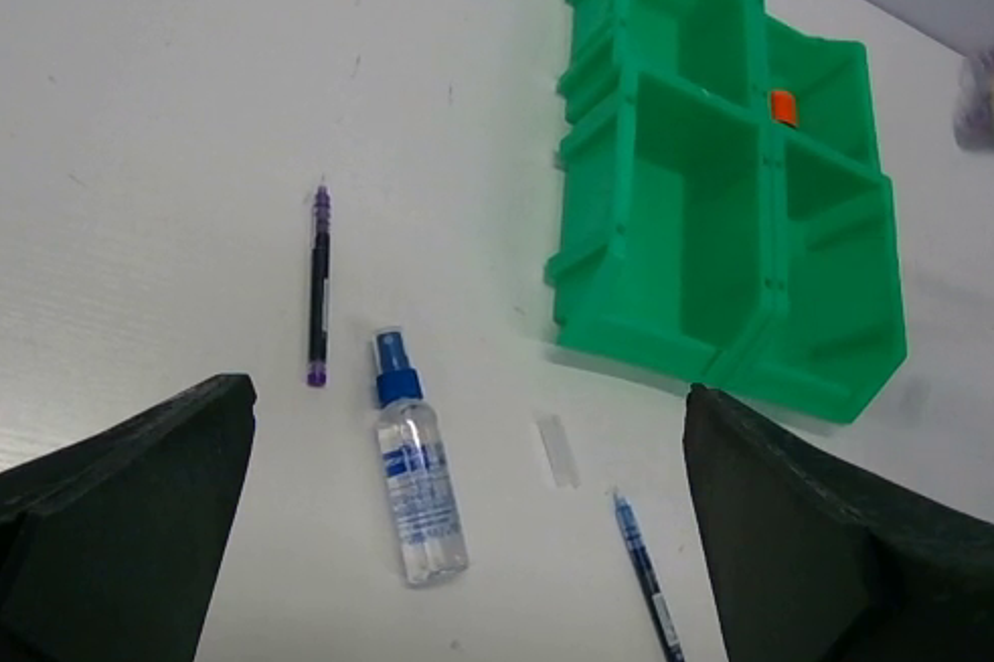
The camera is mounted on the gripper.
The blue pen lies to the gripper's right.
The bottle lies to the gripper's left.
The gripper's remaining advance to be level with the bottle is 10 centimeters.
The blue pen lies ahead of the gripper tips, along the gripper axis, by 13 centimeters.
